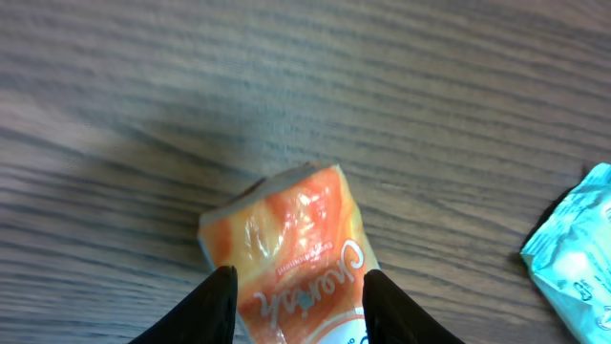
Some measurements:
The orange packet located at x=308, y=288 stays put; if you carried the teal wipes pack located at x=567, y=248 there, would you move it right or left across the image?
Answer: Left.
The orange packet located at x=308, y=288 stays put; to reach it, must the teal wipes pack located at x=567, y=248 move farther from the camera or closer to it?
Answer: Closer.
